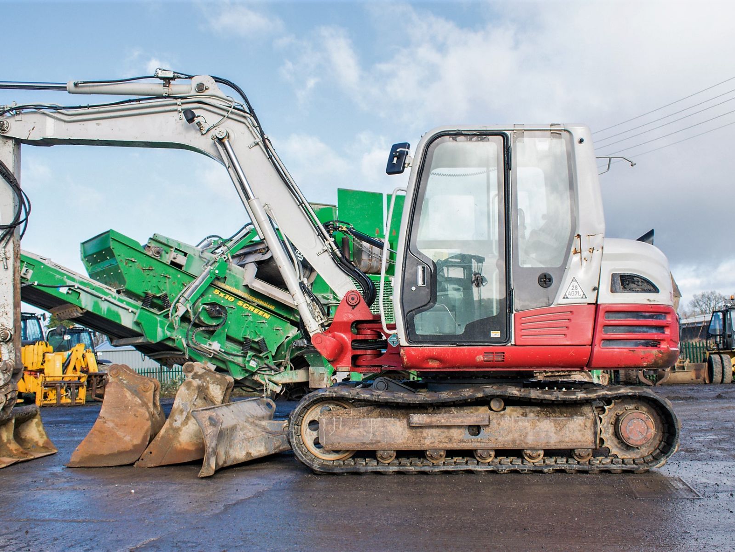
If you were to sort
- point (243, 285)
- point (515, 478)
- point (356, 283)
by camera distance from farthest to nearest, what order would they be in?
point (243, 285)
point (356, 283)
point (515, 478)

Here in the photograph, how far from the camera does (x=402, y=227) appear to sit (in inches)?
201

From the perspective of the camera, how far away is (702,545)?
345 centimetres

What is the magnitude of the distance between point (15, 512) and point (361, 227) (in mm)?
6438

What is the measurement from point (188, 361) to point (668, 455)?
6299 mm

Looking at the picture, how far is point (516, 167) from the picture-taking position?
5.15 metres

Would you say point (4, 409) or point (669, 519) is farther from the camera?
point (4, 409)

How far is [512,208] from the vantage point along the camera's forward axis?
5.09m

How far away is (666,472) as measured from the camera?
524 centimetres

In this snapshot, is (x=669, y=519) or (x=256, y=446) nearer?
(x=669, y=519)

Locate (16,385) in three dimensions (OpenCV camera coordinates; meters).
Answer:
(-3.40, 1.06, 5.89)

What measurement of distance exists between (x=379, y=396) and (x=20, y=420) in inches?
155

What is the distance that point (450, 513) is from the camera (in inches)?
158

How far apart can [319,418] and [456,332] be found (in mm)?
1322

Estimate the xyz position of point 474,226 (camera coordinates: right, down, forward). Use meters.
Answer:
(0.86, -0.40, 5.09)

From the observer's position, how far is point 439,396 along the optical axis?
510 cm

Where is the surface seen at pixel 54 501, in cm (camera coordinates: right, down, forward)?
(-225, 162, 439)

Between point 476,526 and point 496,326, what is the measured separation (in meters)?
1.71

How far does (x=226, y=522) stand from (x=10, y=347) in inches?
132

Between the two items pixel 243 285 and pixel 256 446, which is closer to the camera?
pixel 256 446

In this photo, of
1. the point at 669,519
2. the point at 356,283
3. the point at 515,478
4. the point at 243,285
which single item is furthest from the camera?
the point at 243,285

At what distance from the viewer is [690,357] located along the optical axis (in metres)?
26.8

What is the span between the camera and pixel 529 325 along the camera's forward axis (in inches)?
197
